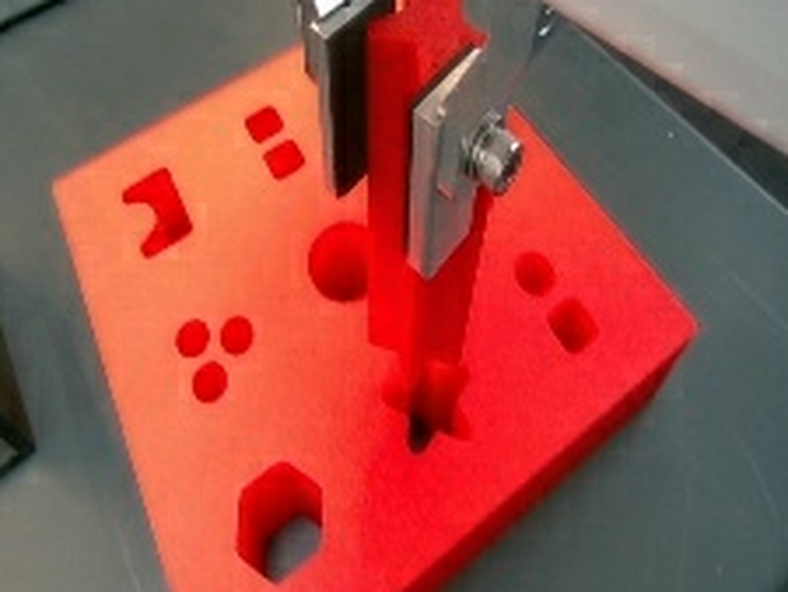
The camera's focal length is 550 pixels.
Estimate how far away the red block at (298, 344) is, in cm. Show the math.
Physical size ≈ 23.4 cm
Edges: (126, 143), (475, 550)
Apparent size = sqrt((475 - 126)^2 + (550 - 143)^2) = 536 px
Depth = focal length * physical size / apparent size = 550 * 23.4 / 536 = 24.0 cm
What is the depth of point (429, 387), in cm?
24.1
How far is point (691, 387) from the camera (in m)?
0.275
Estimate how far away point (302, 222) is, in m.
0.265
